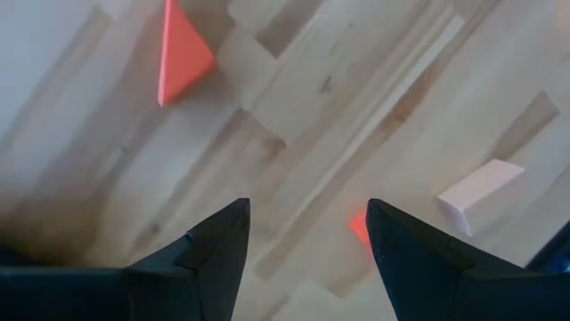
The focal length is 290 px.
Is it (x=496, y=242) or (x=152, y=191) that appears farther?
(x=496, y=242)

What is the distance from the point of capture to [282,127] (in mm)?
201

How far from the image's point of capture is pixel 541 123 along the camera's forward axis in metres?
0.24

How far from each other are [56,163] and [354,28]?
0.21 meters

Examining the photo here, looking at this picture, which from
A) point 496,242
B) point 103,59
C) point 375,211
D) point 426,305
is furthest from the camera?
point 496,242

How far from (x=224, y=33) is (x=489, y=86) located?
0.667 feet

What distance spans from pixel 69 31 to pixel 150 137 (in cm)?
7.2

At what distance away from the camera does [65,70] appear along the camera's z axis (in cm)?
16.7

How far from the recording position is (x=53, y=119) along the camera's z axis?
172mm

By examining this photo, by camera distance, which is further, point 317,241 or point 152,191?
point 317,241

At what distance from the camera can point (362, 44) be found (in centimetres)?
19.7

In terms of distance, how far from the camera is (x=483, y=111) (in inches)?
9.01

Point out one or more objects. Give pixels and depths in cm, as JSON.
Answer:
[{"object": "red wedge", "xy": [183, 53], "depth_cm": 15.6}, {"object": "pale block", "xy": [477, 193], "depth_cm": 22.1}]

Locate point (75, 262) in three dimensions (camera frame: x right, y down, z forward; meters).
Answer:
(-0.147, 0.069, 0.198)

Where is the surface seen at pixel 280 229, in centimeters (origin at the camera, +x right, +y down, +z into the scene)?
(-0.5, 5.1, 22.2)

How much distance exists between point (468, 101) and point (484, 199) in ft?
0.25

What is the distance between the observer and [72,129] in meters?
0.18

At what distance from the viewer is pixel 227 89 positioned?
188 mm
